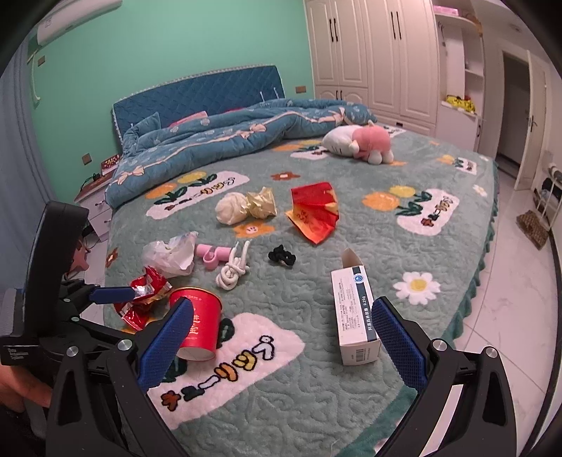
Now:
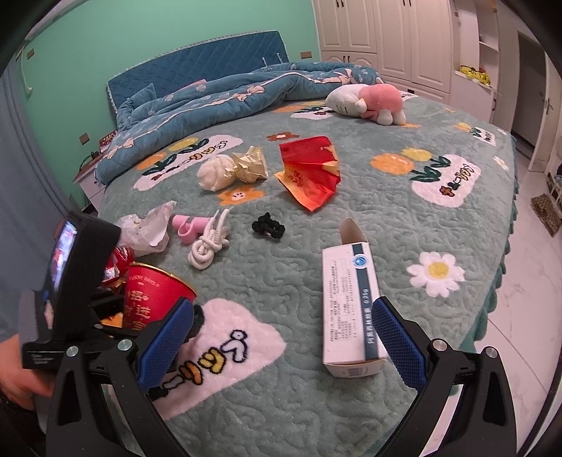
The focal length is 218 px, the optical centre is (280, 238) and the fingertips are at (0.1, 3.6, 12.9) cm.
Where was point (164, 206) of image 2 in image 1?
[190, 235]
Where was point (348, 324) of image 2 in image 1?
[353, 319]
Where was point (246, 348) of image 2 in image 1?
[273, 349]
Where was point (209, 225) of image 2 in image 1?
[233, 254]
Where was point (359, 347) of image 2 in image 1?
[362, 333]
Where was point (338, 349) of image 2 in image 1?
[348, 335]
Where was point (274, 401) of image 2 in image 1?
[299, 386]
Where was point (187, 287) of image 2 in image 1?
[219, 303]
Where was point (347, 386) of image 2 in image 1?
[354, 370]
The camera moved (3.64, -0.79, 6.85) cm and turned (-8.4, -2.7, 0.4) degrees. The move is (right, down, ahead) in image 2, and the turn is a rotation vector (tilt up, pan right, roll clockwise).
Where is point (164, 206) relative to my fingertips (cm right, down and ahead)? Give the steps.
In image 1: (190, 235)
Lens distortion: too large to triangulate
Estimated depth ~ 30.2 cm
Right of the camera ~ -18.0 cm
Down from the camera ~ -5.0 cm
From the fingertips = (right, down, depth) - fingertips = (-18.0, -5.0, 30.2) - (0.1, 3.6, 12.9) = (-18.1, -8.6, 17.3) cm
Between the fingers? no
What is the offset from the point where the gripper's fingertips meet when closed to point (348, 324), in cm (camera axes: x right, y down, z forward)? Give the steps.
In image 1: (353, 319)
Lens distortion: small
Corrected for the turn = (353, 319) rotated by (8.4, 2.7, -0.4) degrees = (362, 285)
Disparity in y = 285 - 324 = -39 px
Pixels from centre = 285 - 238 = 47 px
Depth = (focal length * move down - pixels from centre * move ahead) / disparity = (218 * (-0.79) - 47 * 6.85) / (-39) = (-172.22 - 321.95) / (-39) = -494.17 / (-39) = 12.7 cm
Right of the camera ~ 4.4 cm
Down from the camera ~ 5.5 cm
From the fingertips = (right, down, depth) - fingertips = (4.4, 5.5, 12.7) - (0.1, 3.6, 12.9) = (4.3, 1.9, -0.2) cm
Between the fingers? maybe
